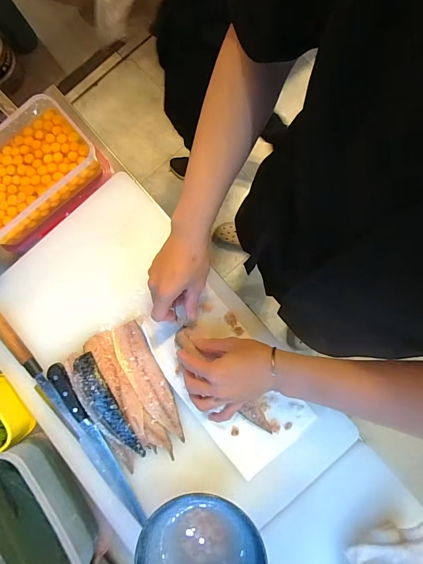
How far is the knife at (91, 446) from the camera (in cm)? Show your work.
Opposite edges: (52, 365), (141, 526)
Physical size across the view ≈ 30.1 cm
Apparent size = √((141 - 52)² + (526 - 365)²) = 184 px
Focal length ≈ 320 px
Depth = focal length · physical size / apparent size = 320 · 30.1 / 184 = 52.3 cm
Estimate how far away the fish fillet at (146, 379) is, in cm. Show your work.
Opposite edges: (123, 324), (182, 441)
Physical size across the view ≈ 21.6 cm
Apparent size = √((182 - 123)² + (441 - 324)²) = 131 px
Depth = focal length · physical size / apparent size = 320 · 21.6 / 131 = 52.8 cm
